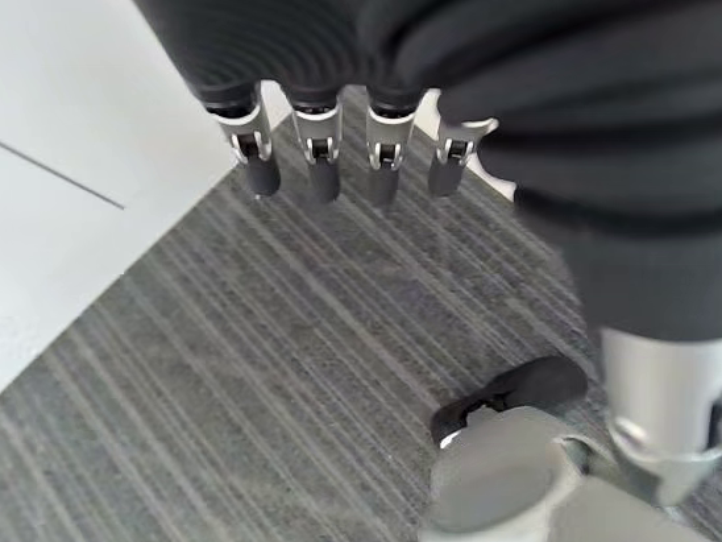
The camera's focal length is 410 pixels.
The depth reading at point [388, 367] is 54.1 centimetres.
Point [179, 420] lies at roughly 57.6 centimetres from the camera.
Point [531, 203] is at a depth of 6.3 centimetres.
